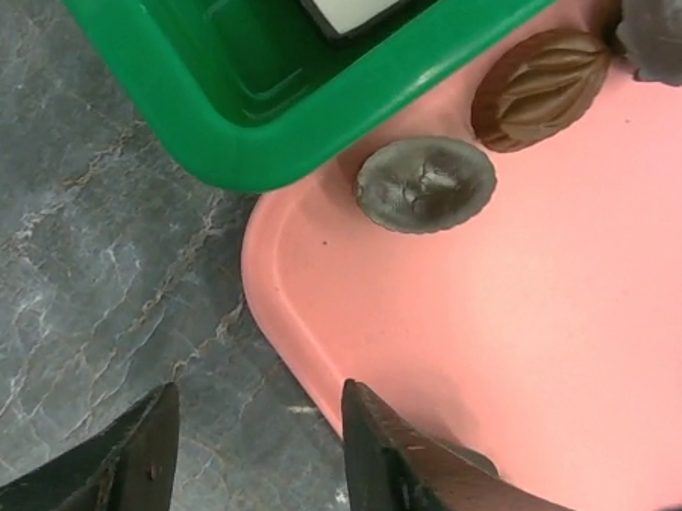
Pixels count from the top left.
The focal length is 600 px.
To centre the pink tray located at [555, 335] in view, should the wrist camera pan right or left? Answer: Right.
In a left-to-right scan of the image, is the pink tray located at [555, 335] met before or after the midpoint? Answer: After.
